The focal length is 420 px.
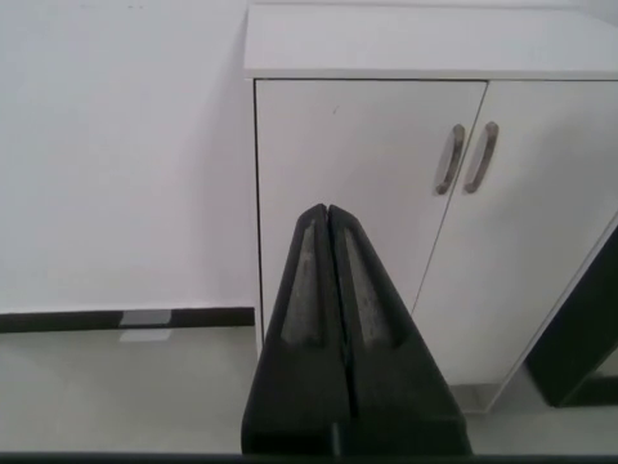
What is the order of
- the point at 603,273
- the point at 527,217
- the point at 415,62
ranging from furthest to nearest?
the point at 603,273, the point at 527,217, the point at 415,62

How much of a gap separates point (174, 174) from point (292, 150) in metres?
0.34

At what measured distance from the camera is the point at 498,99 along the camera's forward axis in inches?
17.15

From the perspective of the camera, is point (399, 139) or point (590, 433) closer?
point (399, 139)

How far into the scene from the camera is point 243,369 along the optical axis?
0.89 m

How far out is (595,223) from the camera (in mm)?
555

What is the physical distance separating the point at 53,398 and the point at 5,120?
545mm

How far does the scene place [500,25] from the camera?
1.802ft

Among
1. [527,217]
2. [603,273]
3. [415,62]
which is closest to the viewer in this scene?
[415,62]

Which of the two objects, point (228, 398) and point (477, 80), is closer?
point (477, 80)

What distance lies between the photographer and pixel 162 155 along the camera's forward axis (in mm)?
684

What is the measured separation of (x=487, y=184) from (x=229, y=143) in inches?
15.60

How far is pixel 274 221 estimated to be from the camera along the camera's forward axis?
50.4 centimetres

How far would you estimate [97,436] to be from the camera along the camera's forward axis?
2.519 feet

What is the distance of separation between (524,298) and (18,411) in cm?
94.4

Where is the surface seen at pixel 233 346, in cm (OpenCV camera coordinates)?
(-17.0, 25.6, 93.0)

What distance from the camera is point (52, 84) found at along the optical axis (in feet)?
1.94

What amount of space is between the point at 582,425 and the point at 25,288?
3.878 feet

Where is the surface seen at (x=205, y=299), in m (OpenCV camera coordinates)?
(-0.230, 0.150, 0.917)

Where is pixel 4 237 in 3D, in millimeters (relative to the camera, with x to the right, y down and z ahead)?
(-571, 11, 756)

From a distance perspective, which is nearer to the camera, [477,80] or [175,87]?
[477,80]

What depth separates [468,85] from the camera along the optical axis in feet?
1.39

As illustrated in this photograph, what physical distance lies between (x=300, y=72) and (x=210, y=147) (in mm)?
327
